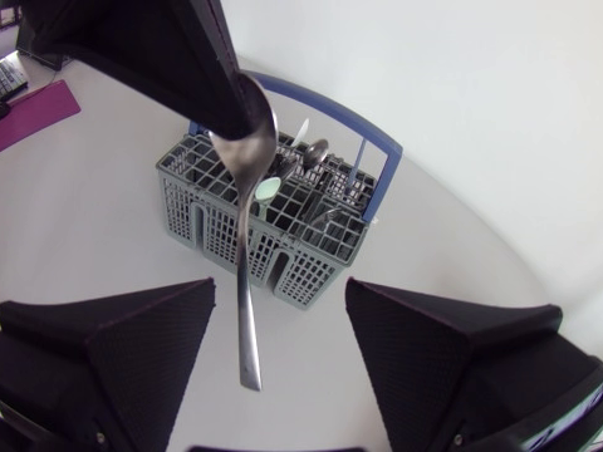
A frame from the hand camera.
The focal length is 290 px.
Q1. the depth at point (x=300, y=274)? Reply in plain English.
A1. The range from the camera to point (x=300, y=274) is 28.5 cm.

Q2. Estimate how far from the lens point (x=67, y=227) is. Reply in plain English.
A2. Relative to the camera, point (x=67, y=227) sits at a depth of 29.8 cm.

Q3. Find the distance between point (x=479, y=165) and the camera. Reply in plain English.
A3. The z-distance from the camera to point (x=479, y=165) is 55.9 cm.

